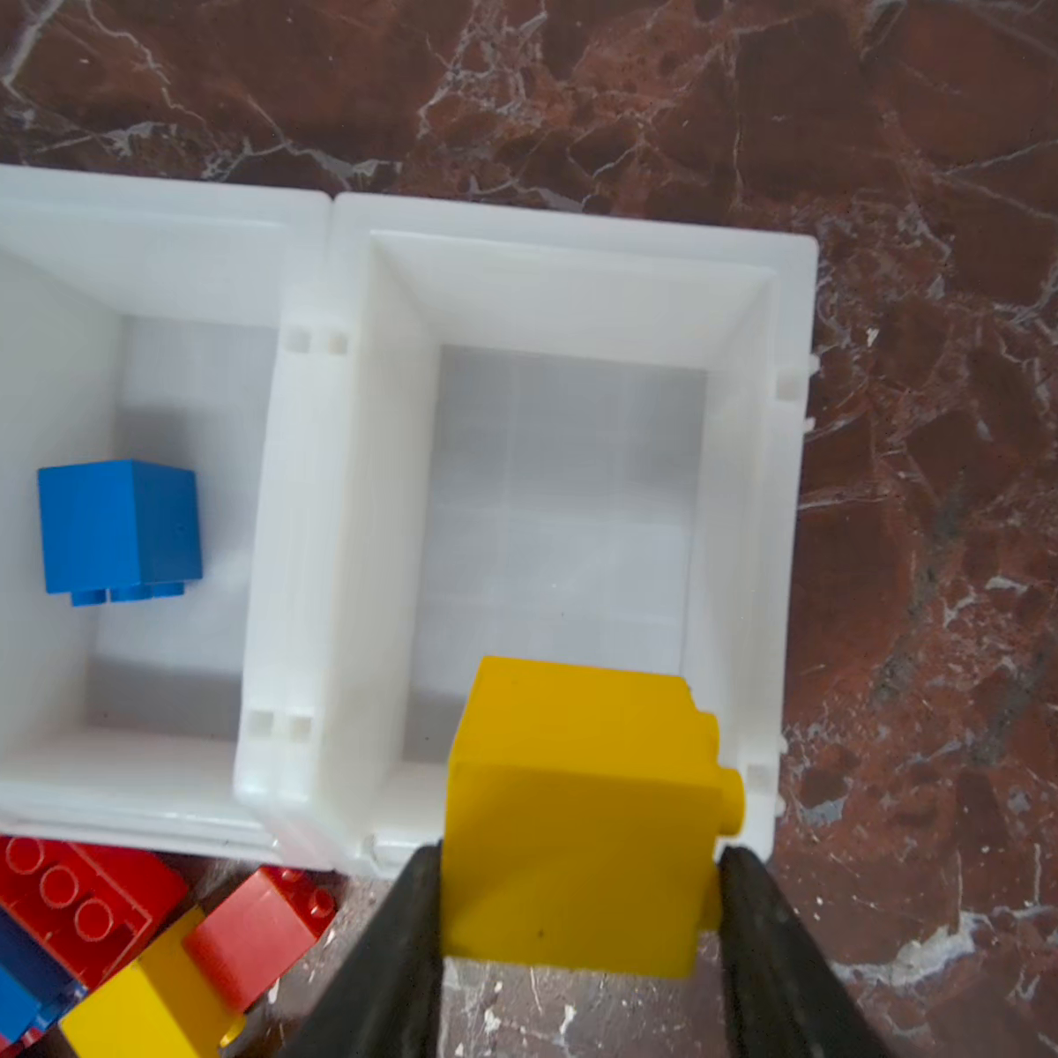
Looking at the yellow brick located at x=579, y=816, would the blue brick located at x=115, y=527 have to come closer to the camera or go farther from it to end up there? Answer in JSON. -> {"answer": "closer"}
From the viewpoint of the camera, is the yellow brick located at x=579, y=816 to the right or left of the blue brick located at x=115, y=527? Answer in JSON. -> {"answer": "right"}
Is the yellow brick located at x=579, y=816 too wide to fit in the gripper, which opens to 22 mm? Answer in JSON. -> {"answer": true}
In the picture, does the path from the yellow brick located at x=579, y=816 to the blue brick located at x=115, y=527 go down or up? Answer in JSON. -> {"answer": "up"}
